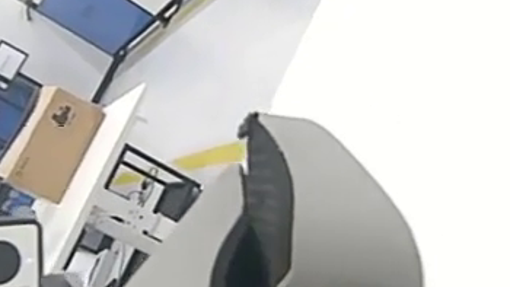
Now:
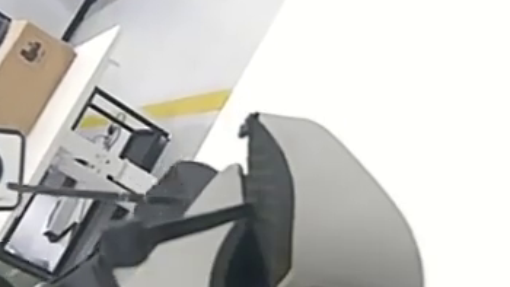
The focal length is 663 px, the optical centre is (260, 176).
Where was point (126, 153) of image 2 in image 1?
[159, 207]
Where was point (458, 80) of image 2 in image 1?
[470, 109]
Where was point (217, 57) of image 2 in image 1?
[241, 104]
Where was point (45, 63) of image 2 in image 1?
[76, 126]
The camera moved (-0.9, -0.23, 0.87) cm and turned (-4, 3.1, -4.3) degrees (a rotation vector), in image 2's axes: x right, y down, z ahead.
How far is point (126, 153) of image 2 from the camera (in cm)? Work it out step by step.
In image 1: (159, 207)
Lens distortion: small
With the camera's turn undone = (159, 207) rotated by (4, -3.1, 4.3) degrees = (122, 152)
Parallax in x = 122 - 126 = -4 px, too small to triangulate
Estimated depth ≈ 240.7 cm
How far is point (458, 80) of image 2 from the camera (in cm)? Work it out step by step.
In image 1: (470, 109)
Lens distortion: small
With the camera's turn undone = (470, 109) rotated by (4, -3.1, 4.3) degrees = (439, 78)
Parallax in x = 439 - 458 = -19 px
Pixels from centre = 439 - 260 = 179 px
Depth = (focal length * move right - pixels from centre * move ahead) / parallax = (663 * (-0.9) - 179 * 0.87) / (-19) = (-596.7 - 155.73) / (-19) = -752.43 / (-19) = 39.6 cm
